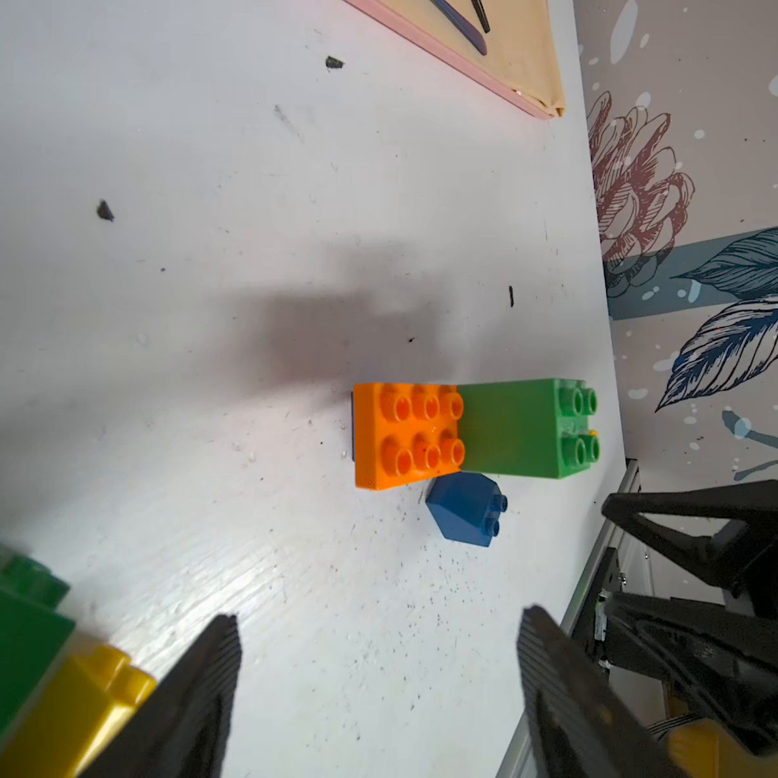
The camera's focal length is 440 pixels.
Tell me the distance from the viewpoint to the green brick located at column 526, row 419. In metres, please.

0.156 m

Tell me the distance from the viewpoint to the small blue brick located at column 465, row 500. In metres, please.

0.242 m

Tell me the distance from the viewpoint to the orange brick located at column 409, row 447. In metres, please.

0.145 m

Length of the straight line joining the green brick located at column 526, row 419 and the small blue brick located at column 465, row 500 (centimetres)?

9.9 cm

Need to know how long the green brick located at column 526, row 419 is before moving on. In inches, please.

1.9 in

